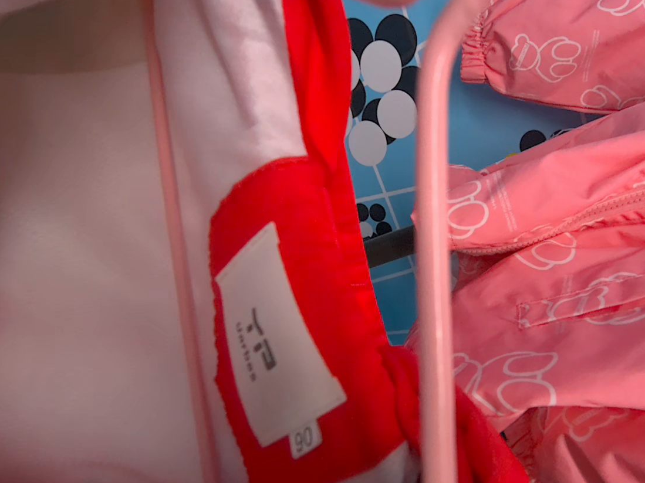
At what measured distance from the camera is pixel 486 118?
44.4cm

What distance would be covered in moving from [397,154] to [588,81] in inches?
9.56

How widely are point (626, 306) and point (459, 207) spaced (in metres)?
0.106

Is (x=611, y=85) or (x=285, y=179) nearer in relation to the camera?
(x=285, y=179)

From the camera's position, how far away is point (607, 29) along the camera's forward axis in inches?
11.76

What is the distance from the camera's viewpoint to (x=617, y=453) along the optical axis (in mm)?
144

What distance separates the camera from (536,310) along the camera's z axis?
188 millimetres

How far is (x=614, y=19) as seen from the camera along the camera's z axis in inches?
11.58

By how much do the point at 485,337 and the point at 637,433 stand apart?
0.267 feet

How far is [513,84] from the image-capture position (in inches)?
14.34

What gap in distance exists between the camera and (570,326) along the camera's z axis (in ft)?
0.542

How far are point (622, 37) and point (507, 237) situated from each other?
232 mm

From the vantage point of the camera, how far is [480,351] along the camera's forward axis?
0.620ft

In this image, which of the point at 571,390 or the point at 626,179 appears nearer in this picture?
the point at 571,390

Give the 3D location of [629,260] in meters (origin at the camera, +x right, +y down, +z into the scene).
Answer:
(0.165, 0.009, 0.178)

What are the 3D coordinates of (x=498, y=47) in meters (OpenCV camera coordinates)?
(0.170, -0.177, 0.361)

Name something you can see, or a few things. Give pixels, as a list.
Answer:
- pink hanger [436,288]

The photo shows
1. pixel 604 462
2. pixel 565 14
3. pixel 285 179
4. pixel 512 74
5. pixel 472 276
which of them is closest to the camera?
pixel 285 179
